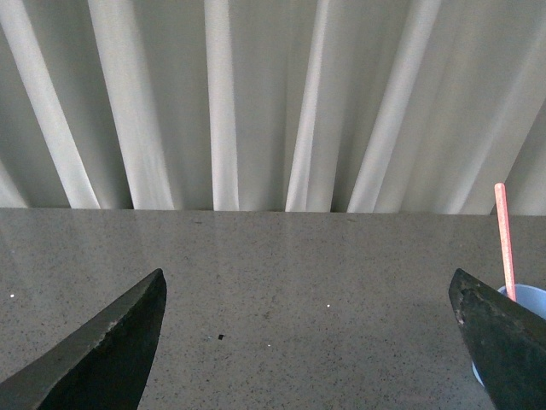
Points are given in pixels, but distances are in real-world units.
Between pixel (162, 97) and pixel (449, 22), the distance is 42.2 centimetres.
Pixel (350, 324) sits 42.0 centimetres from the camera.
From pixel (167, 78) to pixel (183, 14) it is 9.3 centimetres.
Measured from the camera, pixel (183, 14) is 47.5 centimetres away.
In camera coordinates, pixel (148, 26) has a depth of 46.2 centimetres.
